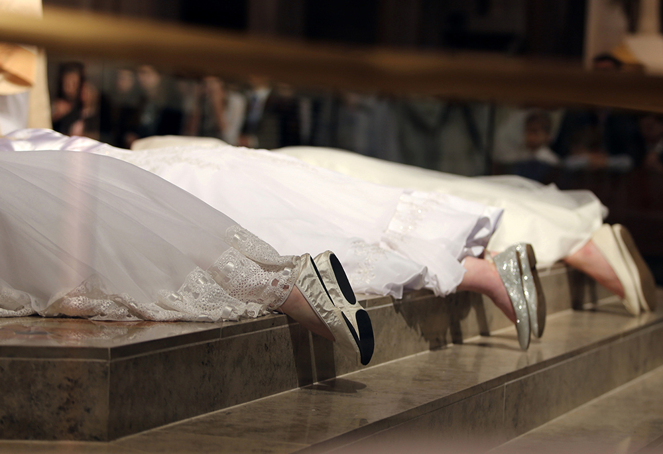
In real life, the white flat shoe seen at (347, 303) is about 0.7 feet long.
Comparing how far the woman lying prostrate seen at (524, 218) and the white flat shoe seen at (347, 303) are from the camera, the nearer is the white flat shoe.
